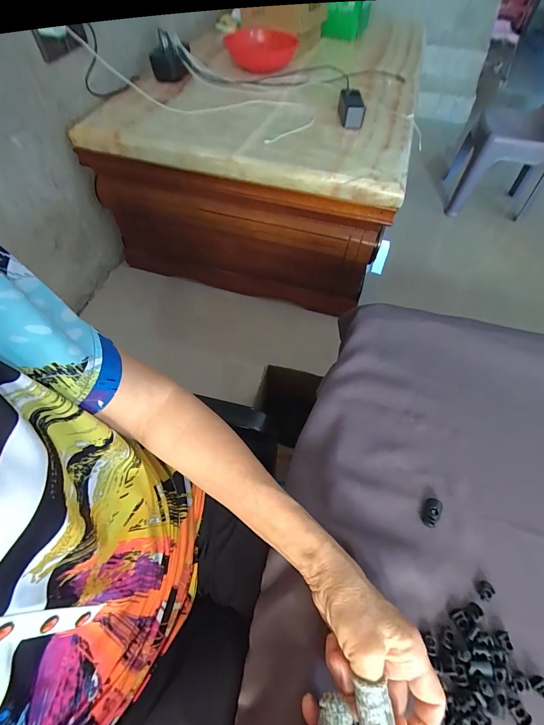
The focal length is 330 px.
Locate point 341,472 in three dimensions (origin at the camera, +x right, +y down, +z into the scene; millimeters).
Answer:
(76, 121, 357)

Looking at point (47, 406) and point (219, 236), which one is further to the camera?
point (219, 236)

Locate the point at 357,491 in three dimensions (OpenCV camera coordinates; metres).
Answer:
(0.091, 0.137, 0.346)

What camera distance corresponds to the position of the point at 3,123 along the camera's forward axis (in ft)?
2.633

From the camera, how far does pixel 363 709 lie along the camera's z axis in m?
0.219

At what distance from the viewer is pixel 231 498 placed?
0.959 feet

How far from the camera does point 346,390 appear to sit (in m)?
0.411

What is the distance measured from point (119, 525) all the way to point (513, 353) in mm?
513

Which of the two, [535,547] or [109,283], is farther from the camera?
[109,283]

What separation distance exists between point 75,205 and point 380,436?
1202 mm

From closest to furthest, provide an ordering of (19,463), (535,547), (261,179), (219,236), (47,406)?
(19,463), (47,406), (535,547), (261,179), (219,236)

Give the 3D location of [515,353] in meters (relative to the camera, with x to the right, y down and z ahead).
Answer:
(0.331, -0.012, 0.443)

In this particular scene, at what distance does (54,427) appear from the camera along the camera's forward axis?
0.770 feet

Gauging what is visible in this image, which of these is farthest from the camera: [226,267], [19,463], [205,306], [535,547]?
[205,306]

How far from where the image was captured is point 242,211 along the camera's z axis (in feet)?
3.157

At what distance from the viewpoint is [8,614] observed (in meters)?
0.186

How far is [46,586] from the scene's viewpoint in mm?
212

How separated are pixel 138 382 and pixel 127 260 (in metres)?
1.229

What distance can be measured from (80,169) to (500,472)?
130.4 centimetres

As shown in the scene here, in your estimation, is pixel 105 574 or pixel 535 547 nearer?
pixel 105 574

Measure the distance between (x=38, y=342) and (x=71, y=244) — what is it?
3.764ft

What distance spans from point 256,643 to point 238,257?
105.2 centimetres

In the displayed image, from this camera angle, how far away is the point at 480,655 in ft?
0.893
